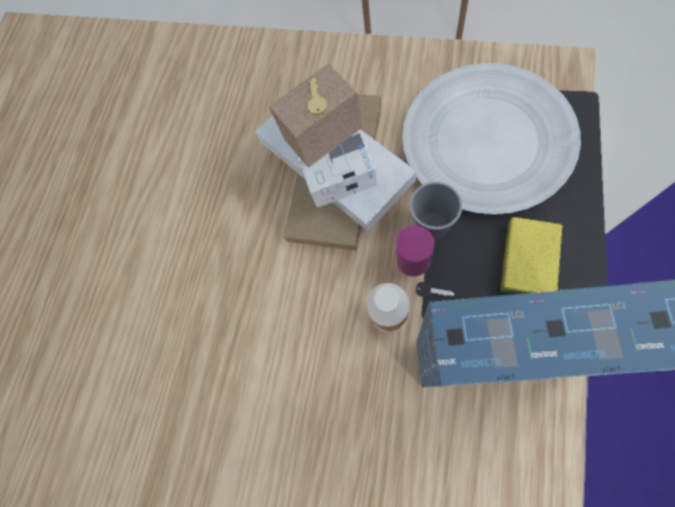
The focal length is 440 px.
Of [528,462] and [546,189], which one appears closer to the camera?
[528,462]

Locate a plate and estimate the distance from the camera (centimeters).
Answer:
(492, 136), 68.6 centimeters

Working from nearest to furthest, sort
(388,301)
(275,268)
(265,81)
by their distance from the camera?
(388,301), (275,268), (265,81)

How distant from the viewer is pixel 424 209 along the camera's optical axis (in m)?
0.656

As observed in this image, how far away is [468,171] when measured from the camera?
675mm

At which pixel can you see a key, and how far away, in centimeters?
(317, 101), 52.8 centimeters

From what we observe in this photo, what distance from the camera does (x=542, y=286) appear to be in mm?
587

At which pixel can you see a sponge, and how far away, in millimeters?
(531, 256), 600 millimeters

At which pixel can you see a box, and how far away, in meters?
(569, 334), 0.312 meters

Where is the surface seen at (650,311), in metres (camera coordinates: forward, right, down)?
(0.308, 0.220, 0.041)

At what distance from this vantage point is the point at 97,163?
0.780m

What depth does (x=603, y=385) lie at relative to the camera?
1.297 meters

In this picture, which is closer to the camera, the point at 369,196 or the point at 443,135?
the point at 369,196

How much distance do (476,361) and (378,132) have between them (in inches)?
19.42

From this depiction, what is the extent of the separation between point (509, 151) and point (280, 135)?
355 millimetres

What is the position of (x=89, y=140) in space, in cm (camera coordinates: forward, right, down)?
(79.7, -44.7, -20.4)

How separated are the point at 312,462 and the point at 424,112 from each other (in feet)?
1.778

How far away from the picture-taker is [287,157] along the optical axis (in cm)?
66.6

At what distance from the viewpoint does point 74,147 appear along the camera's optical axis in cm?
79.6

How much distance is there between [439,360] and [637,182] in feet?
5.416

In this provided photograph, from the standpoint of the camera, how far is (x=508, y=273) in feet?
1.963
